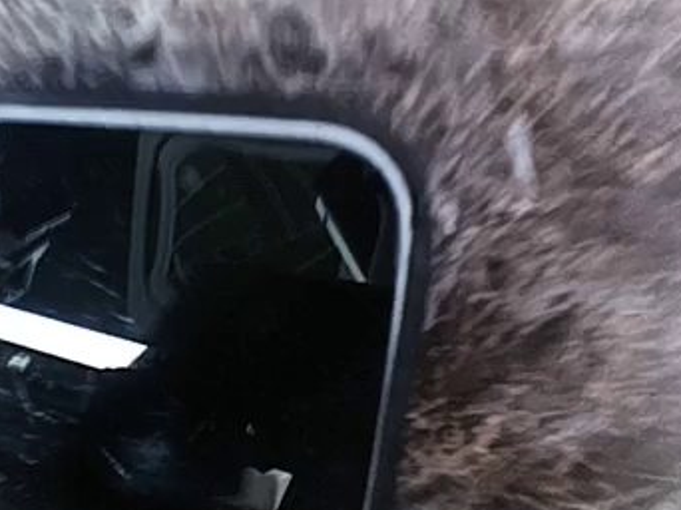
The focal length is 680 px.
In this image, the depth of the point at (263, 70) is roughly nine centimetres.
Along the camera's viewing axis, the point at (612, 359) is ten centimetres out.
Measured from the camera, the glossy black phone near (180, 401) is ten centimetres away.
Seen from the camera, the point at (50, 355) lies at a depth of ten centimetres.
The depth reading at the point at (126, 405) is ten centimetres.
